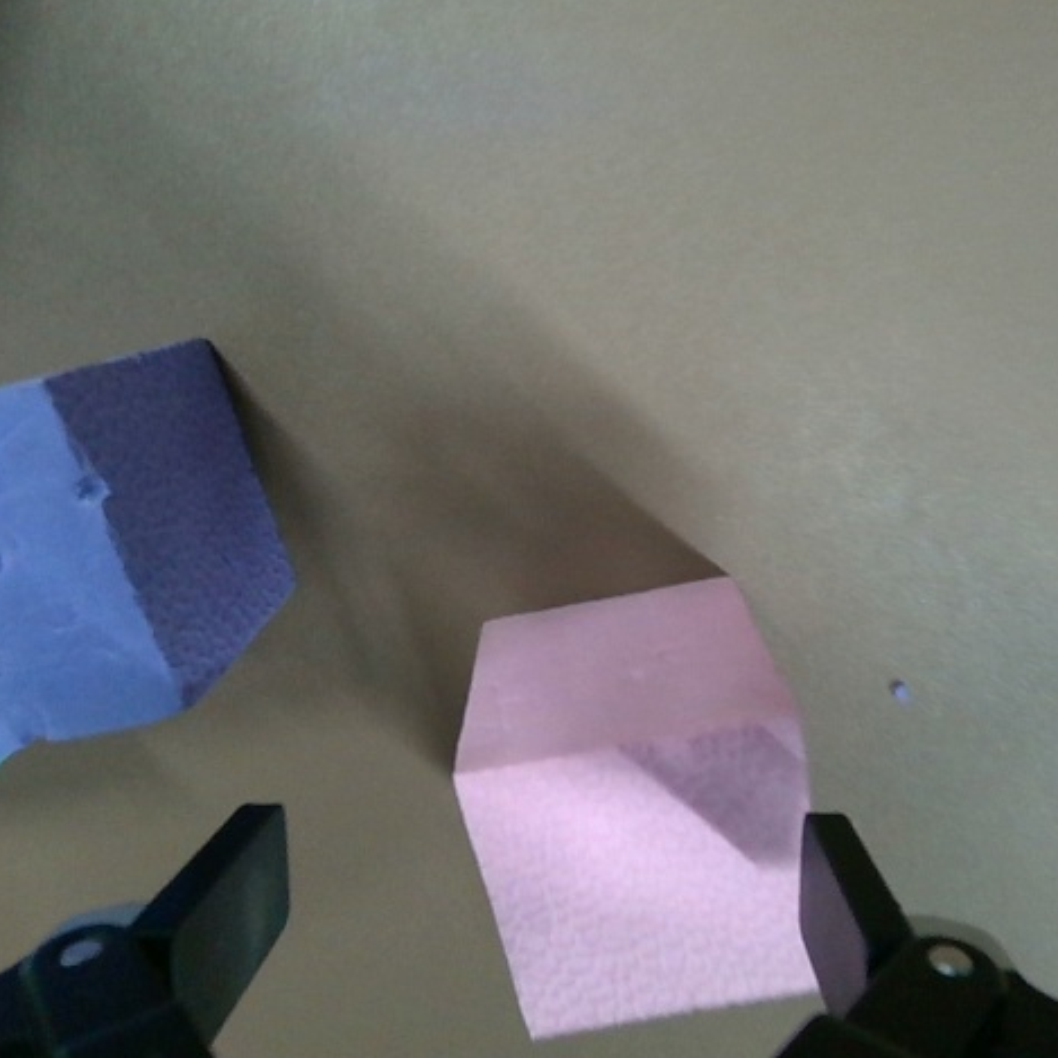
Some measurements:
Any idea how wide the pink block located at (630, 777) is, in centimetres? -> About 5.8cm
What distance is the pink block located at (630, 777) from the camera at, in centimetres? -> About 14.6cm
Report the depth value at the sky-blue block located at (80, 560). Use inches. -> About 5.5in
